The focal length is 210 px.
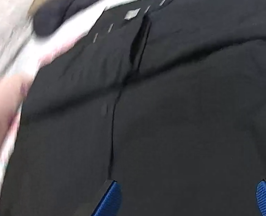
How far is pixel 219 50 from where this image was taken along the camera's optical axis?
28.2 cm

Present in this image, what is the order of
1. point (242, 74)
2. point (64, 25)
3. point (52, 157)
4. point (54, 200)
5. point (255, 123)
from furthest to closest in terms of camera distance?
1. point (64, 25)
2. point (52, 157)
3. point (54, 200)
4. point (242, 74)
5. point (255, 123)

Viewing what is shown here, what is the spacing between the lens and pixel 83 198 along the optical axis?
266mm

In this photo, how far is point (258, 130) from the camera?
7.64 inches

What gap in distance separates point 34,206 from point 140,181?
212 millimetres

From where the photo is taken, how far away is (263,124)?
19.3 cm

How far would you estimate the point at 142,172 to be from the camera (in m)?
0.241

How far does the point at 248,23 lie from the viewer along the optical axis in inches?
10.95

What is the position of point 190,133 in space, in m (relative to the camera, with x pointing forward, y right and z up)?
(0.235, 0.065, -0.030)

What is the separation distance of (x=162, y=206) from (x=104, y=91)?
0.226m

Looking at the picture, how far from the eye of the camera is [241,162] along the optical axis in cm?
18.7

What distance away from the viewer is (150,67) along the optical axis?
0.332 m

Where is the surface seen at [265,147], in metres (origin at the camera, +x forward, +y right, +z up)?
(0.180, 0.131, -0.039)

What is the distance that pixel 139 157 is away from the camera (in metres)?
0.254

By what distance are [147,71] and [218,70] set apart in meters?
0.114

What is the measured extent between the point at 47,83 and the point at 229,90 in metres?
0.416

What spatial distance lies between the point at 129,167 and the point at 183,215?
0.299 ft

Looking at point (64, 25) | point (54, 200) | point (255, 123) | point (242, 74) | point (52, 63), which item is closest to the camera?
point (255, 123)

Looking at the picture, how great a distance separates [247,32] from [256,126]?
15.5cm

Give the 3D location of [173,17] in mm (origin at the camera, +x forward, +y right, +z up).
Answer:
(368, 68, 170)

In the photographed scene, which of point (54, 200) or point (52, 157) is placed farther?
point (52, 157)

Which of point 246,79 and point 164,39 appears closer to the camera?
point 246,79

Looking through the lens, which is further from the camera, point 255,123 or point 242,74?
point 242,74
